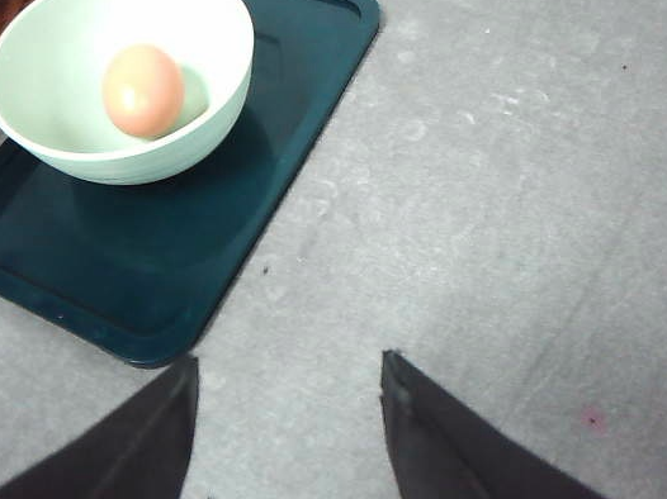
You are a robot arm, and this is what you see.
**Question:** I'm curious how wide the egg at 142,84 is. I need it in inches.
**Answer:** I'd put it at 1.7 in.

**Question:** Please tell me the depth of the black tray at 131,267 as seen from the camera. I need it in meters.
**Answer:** The black tray at 131,267 sits about 0.292 m away.

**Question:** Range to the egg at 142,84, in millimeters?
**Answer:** The depth is 299 mm.

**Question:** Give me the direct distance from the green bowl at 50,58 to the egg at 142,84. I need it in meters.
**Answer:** They're about 0.058 m apart.

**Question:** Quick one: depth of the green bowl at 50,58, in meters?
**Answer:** Somewhere near 0.313 m.

